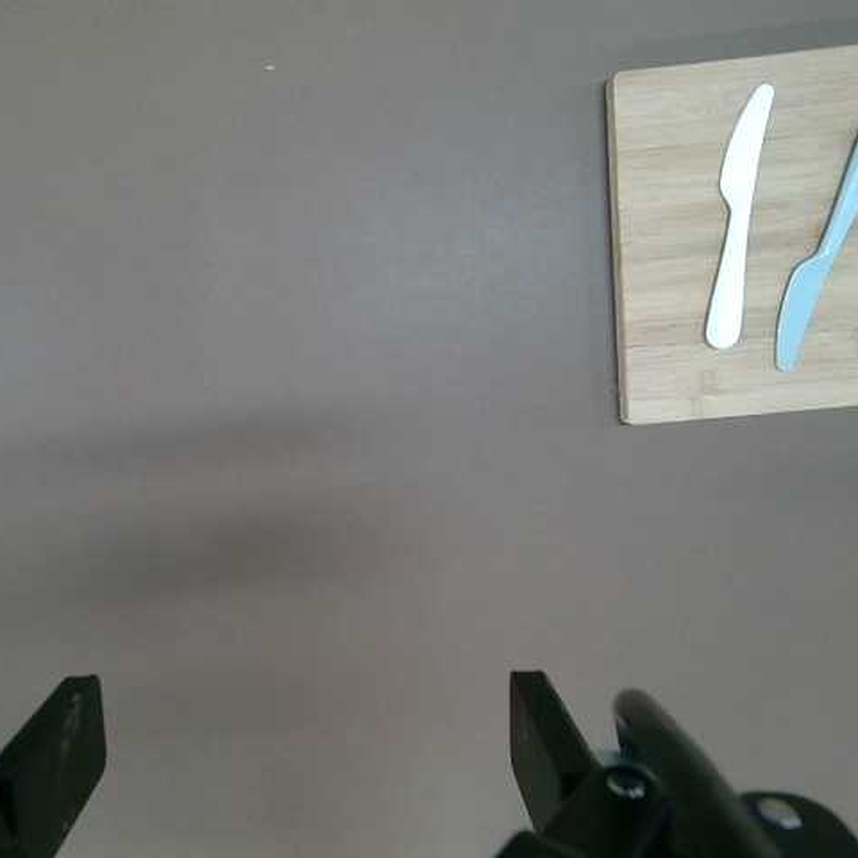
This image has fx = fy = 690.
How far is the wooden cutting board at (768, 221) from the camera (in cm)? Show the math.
Actual size ≈ 23.5 cm
Edges: (761, 57), (777, 409)
Size in the image = √((777 − 761)² + (409 − 57)²) = 352 px
Distance from the camera = focal length × actual size / size in the image = 690 × 23.5 / 352 = 46.1 cm
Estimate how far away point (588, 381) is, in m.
0.50
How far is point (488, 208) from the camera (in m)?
0.48
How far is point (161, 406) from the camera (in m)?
0.51
